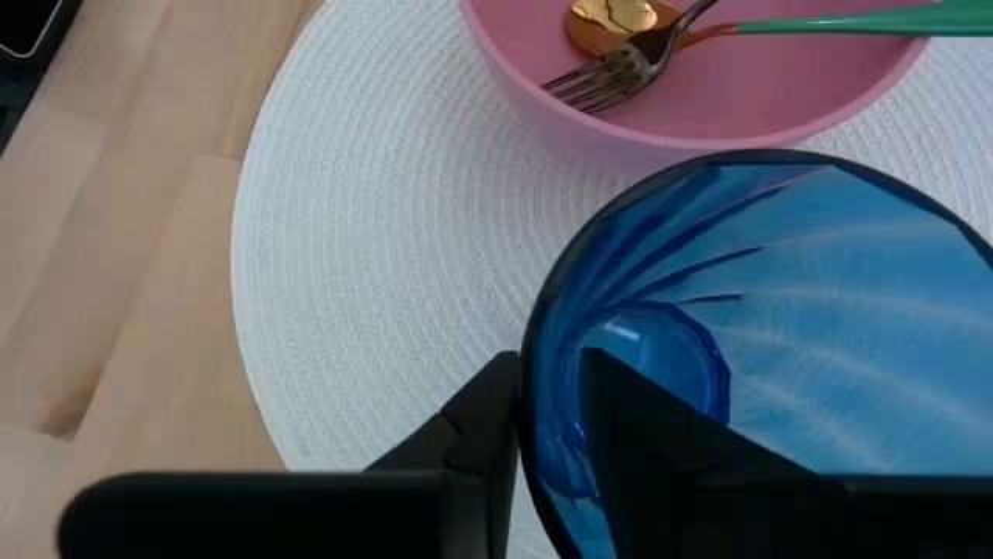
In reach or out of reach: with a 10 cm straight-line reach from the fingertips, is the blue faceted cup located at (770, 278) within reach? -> Yes.
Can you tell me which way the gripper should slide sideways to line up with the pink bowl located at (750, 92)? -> Right.
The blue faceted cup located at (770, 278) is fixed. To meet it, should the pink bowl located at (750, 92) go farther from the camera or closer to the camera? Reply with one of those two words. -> Closer.
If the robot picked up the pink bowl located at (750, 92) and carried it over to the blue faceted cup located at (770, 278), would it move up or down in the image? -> Down.
